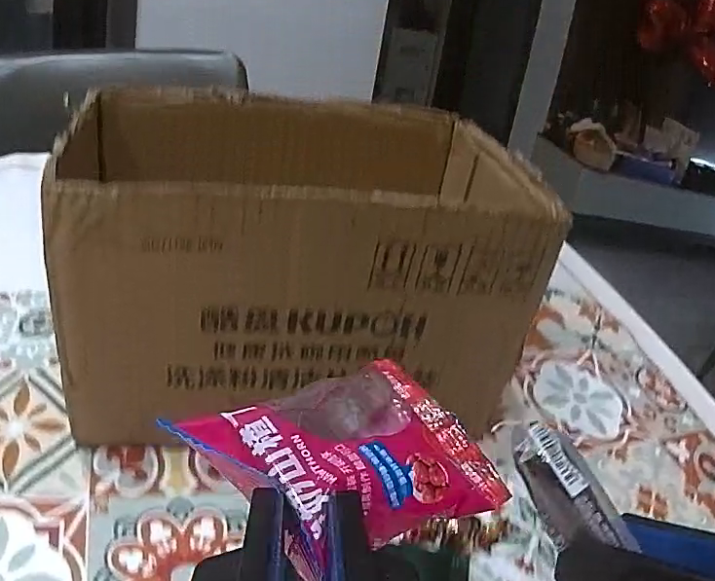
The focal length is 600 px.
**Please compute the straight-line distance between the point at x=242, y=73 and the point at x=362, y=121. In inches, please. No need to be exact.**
16 in

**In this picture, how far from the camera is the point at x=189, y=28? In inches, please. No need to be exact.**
50 in

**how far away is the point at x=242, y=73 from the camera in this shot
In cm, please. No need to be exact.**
71 cm

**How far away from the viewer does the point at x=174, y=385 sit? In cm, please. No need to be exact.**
27 cm

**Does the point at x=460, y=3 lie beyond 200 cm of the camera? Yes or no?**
Yes

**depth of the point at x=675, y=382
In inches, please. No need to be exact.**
17 in

